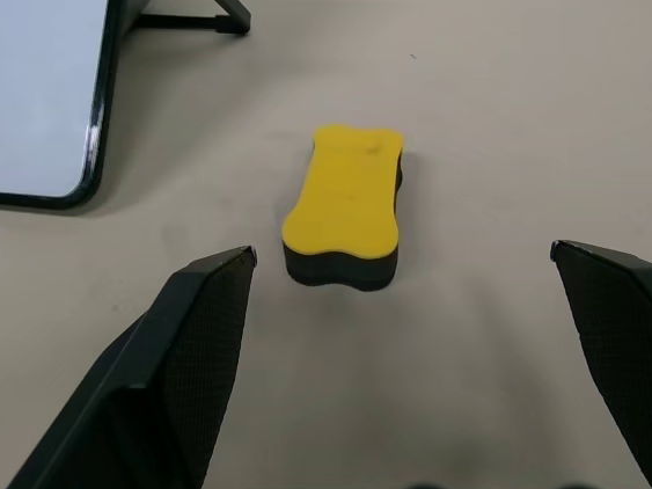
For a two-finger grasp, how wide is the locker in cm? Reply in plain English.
No locker in view, so I can't say.
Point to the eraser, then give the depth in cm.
x=344, y=204, 14.8 centimetres
